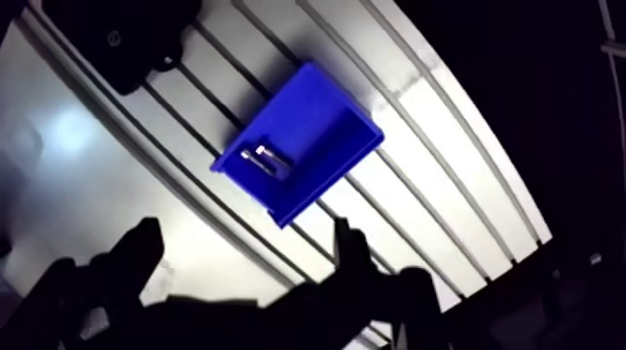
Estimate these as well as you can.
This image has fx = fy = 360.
Q1. I'd like the distance from the camera to pixel (361, 86).
Options: 652 millimetres | 380 millimetres
A1. 380 millimetres

Q2. What's the distance to pixel (535, 104) from the camera position?
Options: 2068 millimetres | 659 millimetres | 1167 millimetres
A2. 1167 millimetres

Q3. What distance separates pixel (593, 159) from the camera?
Options: 2194 millimetres | 1238 millimetres
A3. 1238 millimetres

Q4. How far is pixel (135, 126) from me, looking through this camera?
Options: 627 millimetres | 423 millimetres
A4. 423 millimetres

Q5. How far away from the viewer does pixel (130, 208) sit?
Options: 288 millimetres | 463 millimetres | 180 millimetres
A5. 463 millimetres

Q6. Could you estimate how far pixel (52, 35) is from the camera?
Options: 180 millimetres | 43 millimetres | 88 millimetres | 368 millimetres
A6. 368 millimetres

Q7. What's the camera depth reading for pixel (134, 211)?
Options: 221 millimetres | 464 millimetres
A7. 464 millimetres

